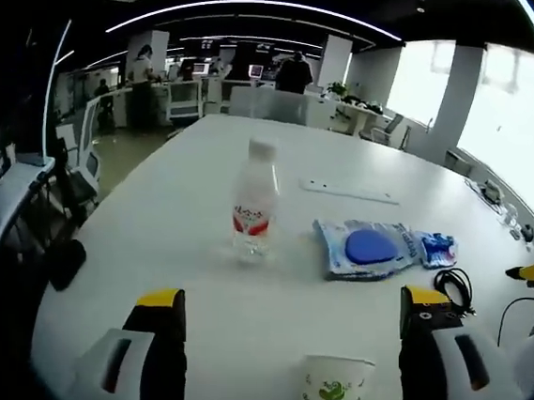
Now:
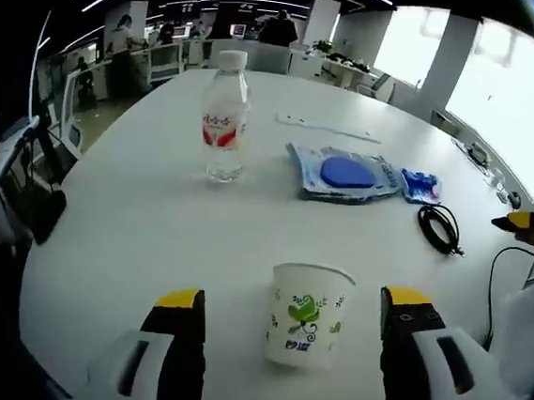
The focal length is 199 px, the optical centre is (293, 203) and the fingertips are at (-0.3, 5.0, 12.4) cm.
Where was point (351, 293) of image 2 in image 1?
[371, 374]
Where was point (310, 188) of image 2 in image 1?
[336, 270]
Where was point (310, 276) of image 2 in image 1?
[338, 367]
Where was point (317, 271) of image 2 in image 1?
[345, 362]
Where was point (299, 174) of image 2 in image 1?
[326, 255]
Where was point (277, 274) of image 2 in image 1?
[308, 362]
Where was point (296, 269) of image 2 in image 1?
[326, 361]
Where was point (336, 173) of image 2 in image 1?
[360, 249]
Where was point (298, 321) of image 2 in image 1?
out of view
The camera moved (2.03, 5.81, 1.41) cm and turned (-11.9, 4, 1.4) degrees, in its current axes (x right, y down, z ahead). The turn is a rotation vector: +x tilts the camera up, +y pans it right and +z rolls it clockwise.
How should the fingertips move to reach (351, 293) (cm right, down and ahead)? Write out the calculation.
In image 1: (371, 374)
Lens distortion: too large to triangulate
Estimated depth ≈ 14.9 cm
Right of the camera ≈ 4.9 cm
Down from the camera ≈ 7.5 cm
Offset = (right, down, depth) − fingertips = (4.9, 7.5, 14.9) − (-0.3, 5.0, 12.4) = (5.2, 2.5, 2.5) cm
If I closed now, would that point be between the fingertips? no
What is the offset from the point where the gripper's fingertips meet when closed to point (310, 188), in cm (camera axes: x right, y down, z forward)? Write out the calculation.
In image 1: (336, 270)
Lens distortion: too large to triangulate
Estimated depth ≈ 27.7 cm
Right of the camera = (x − centre x) × depth ÷ focal length = (310 − 293) × 27.7 ÷ 199 = 2.4 cm
Down from the camera = (y − centre y) × depth ÷ focal length = (188 − 203) × 27.7 ÷ 199 = -2.1 cm
Offset = (right, down, depth) − fingertips = (2.4, -2.1, 27.7) − (-0.3, 5.0, 12.4) = (2.7, -7.1, 15.3) cm
If I closed now, would that point be between the fingertips? no
